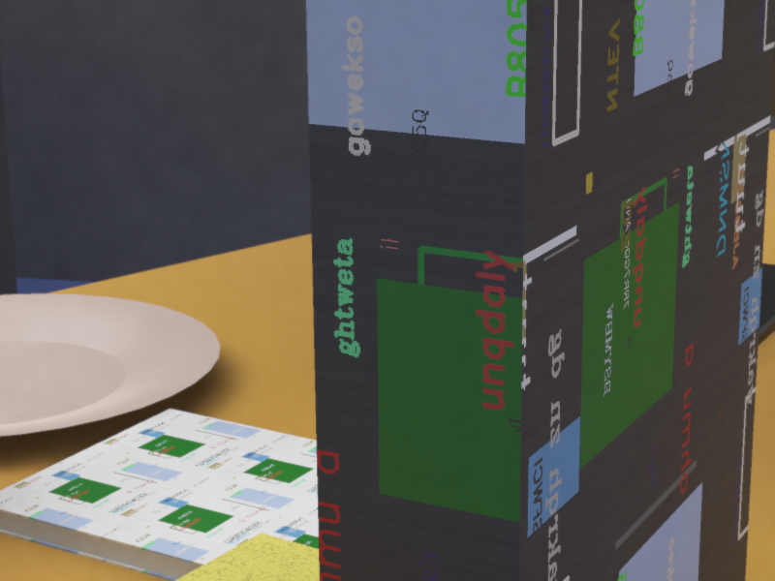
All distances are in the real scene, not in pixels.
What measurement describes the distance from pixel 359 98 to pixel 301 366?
0.55 meters

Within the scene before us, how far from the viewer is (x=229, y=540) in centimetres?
71.2

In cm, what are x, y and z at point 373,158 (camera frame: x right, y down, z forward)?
(-0.4, -3.3, 43.0)

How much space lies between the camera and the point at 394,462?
45.0 centimetres

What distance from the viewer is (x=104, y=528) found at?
72.5cm

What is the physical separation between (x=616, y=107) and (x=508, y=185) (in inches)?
2.42

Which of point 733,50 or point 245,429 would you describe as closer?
point 733,50

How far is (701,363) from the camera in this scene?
558 mm

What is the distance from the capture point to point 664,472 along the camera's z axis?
537 mm

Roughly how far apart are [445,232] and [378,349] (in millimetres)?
39

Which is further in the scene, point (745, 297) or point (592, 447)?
point (745, 297)

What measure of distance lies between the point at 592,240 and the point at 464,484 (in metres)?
0.07

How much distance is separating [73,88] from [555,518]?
3.05 metres

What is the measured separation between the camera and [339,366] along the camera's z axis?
0.45m

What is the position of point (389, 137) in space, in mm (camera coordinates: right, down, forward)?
(1, -38, 426)

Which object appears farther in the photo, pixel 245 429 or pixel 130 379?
pixel 130 379

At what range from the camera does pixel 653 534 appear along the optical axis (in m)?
0.54

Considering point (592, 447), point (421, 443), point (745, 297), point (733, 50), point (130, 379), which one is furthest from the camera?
point (130, 379)

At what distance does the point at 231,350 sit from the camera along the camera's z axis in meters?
0.99

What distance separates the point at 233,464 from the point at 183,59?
2.61 meters

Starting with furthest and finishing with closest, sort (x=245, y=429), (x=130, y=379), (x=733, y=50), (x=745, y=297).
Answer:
(x=130, y=379)
(x=245, y=429)
(x=745, y=297)
(x=733, y=50)

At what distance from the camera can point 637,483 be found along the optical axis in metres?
0.52

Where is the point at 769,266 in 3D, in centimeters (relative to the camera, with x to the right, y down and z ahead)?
(25.1, -1.6, 112.0)
